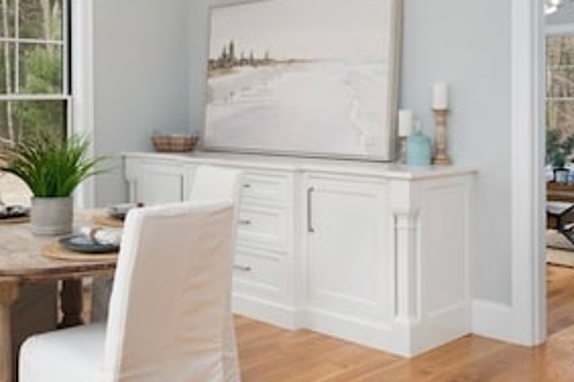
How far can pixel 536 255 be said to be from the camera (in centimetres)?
436

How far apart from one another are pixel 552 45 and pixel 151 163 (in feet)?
21.0

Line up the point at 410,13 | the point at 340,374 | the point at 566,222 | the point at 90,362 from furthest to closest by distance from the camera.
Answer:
the point at 566,222 > the point at 410,13 > the point at 340,374 > the point at 90,362

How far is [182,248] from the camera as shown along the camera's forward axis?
2402 millimetres

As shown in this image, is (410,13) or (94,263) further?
(410,13)

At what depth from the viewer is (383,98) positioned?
184 inches

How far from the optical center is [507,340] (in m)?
4.43

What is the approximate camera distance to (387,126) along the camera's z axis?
184 inches

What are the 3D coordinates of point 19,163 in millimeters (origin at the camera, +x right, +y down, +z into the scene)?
(-1057, -104, 3031)

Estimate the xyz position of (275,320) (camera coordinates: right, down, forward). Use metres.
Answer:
(-0.08, 0.72, 4.61)

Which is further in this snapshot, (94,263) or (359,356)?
(359,356)

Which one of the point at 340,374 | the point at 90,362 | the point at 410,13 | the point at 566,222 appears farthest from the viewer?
the point at 566,222

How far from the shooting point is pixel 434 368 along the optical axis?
3.98m

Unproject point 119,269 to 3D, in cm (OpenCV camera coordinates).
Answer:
(-50, 23, 233)

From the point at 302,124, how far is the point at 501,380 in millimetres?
1952

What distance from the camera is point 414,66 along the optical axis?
15.2ft

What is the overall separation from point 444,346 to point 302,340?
72cm

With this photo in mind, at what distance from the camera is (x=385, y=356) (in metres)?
4.14

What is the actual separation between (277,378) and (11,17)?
2856 millimetres

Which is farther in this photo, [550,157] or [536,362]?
[550,157]

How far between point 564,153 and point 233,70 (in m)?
3.54

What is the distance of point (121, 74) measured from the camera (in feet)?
17.9

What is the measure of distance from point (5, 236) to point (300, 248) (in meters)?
1.91
